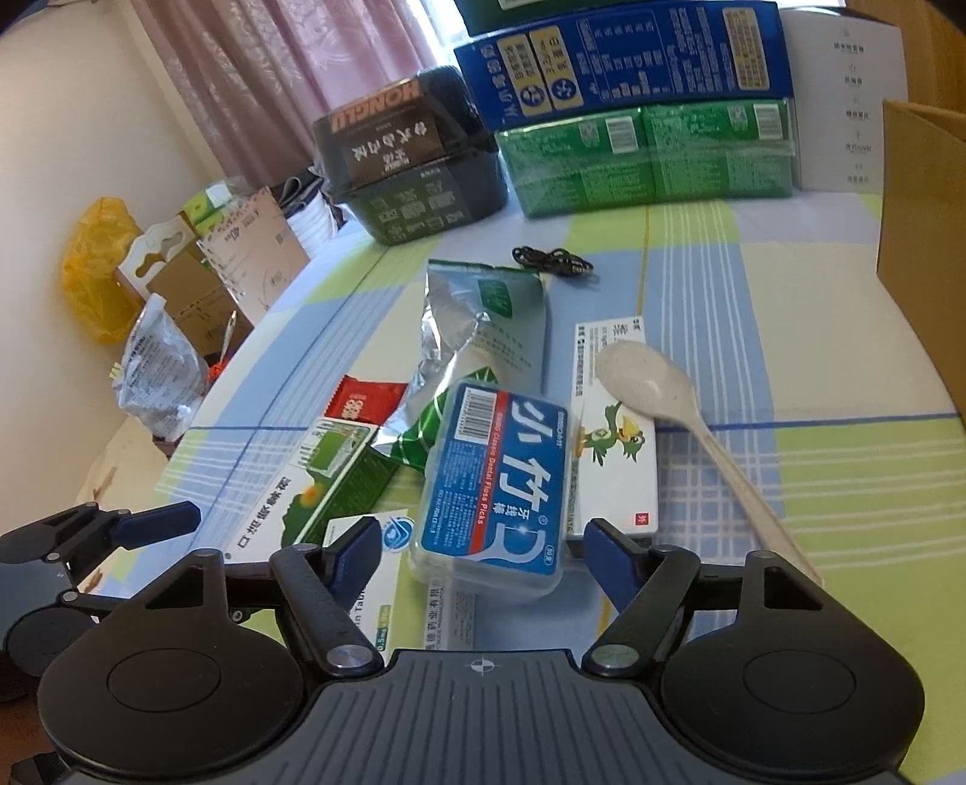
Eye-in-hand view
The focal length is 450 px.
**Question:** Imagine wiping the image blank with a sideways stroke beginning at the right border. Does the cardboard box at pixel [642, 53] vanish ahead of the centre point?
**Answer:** Yes.

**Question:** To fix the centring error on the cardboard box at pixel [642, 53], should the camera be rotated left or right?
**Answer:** Right.

